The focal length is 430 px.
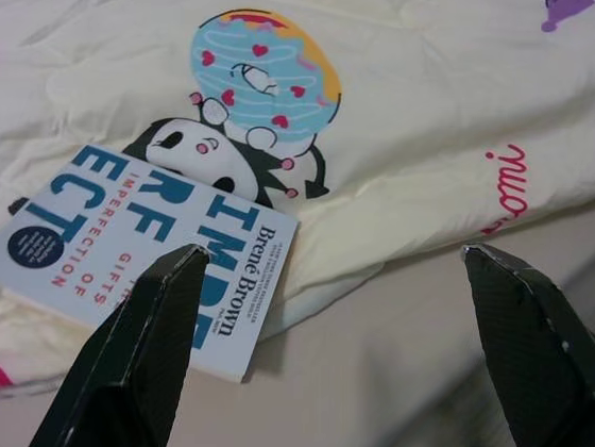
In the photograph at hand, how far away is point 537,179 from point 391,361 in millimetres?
192

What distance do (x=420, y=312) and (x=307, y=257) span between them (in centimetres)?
10.9

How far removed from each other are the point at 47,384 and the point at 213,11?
34.1 centimetres

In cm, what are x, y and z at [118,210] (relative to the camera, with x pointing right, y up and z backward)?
(-13.9, 1.0, -33.8)

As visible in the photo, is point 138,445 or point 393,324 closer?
point 138,445

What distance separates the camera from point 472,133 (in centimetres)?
35.6

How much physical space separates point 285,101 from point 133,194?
0.481 feet

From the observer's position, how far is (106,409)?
0.07 metres

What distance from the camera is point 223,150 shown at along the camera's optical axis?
1.191 ft

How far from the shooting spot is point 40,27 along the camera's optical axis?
0.39m

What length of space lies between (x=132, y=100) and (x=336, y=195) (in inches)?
7.58

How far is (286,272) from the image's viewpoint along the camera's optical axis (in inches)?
13.89

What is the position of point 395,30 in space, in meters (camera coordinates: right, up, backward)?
(0.090, 0.177, -0.391)

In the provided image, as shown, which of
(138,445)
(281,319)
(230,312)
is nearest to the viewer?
(138,445)

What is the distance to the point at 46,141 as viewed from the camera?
1.194 feet

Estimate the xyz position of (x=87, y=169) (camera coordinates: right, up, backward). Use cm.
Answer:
(-16.9, 4.3, -35.1)

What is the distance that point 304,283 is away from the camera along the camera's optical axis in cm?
34.6

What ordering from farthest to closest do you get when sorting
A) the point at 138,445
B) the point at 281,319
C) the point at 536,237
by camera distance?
the point at 536,237 > the point at 281,319 > the point at 138,445

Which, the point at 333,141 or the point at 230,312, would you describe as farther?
the point at 333,141

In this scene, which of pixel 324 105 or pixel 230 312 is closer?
pixel 230 312

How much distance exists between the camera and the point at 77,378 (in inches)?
2.68

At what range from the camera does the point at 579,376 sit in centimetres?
6.7

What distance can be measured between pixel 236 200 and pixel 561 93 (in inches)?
11.20
